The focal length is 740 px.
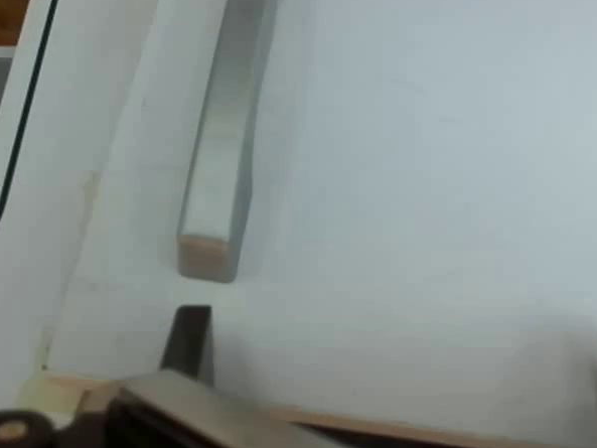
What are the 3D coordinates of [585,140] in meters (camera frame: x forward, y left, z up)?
(0.204, -0.078, 0.023)

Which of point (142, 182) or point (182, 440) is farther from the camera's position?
point (142, 182)

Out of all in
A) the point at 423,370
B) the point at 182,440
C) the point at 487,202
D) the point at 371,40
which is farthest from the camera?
the point at 371,40

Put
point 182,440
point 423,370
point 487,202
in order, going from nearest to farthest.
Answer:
1. point 182,440
2. point 423,370
3. point 487,202

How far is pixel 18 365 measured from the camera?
229 mm

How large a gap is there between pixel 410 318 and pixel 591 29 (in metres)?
0.113

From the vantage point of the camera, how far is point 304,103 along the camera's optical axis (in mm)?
209

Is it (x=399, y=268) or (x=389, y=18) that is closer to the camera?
(x=399, y=268)

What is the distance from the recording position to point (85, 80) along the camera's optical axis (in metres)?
0.274

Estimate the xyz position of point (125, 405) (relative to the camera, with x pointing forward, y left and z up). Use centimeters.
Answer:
(10.4, 2.5, -2.6)

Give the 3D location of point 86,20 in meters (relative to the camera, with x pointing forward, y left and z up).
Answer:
(0.285, 0.083, 0.079)

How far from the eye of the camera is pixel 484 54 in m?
0.219

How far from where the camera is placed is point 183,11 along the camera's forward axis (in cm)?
22.5

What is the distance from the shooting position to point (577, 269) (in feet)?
0.602

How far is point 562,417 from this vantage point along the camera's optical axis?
6.48 inches

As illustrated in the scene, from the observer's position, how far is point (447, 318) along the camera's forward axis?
17.6 centimetres

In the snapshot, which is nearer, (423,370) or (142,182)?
(423,370)

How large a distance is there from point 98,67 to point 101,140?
1.26 inches

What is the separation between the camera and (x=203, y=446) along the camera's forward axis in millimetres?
93

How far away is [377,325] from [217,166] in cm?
5.3

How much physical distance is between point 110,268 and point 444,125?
9.8 cm

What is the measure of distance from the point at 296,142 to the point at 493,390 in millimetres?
82
